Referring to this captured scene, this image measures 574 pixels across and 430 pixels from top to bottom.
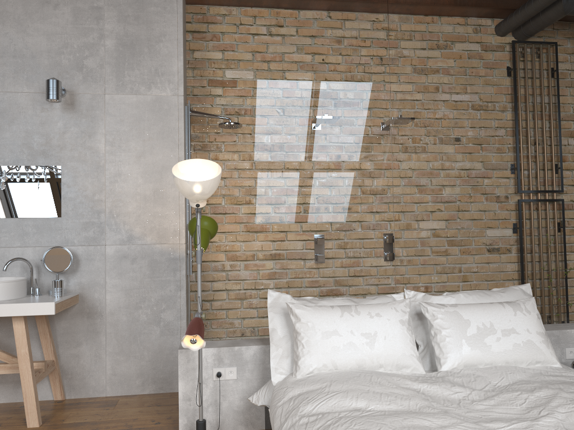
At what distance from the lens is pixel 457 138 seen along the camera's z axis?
11.2 ft

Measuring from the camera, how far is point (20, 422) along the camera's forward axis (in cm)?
314

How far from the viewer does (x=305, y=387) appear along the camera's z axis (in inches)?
96.0

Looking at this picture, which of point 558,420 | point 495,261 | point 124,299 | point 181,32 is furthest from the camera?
point 124,299

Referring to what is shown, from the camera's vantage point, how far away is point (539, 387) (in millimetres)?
2321

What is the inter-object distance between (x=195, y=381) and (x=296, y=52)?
2.16 m

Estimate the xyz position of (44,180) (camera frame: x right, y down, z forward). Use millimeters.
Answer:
(-1765, -255, 3619)

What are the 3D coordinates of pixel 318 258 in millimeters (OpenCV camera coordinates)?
(207, 288, 3249)

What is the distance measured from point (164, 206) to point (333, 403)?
2.10 metres

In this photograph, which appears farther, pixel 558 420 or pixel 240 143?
pixel 240 143

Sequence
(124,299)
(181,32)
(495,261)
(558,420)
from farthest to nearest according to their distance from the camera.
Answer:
(124,299) → (495,261) → (181,32) → (558,420)

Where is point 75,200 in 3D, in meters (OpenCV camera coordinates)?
(-1.55, -0.11, 3.65)

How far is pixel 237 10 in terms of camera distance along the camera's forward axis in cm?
324

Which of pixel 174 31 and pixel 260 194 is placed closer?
pixel 260 194

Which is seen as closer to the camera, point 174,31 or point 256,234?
point 256,234

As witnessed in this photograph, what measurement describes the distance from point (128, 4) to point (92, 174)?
1329 millimetres

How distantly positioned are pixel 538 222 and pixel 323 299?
5.54 ft

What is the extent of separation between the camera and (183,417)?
2.89 meters

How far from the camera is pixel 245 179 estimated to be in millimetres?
3204

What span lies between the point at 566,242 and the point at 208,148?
257 cm

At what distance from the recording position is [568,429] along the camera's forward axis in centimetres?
191

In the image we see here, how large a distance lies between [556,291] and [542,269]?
19 centimetres

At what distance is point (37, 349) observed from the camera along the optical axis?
357cm
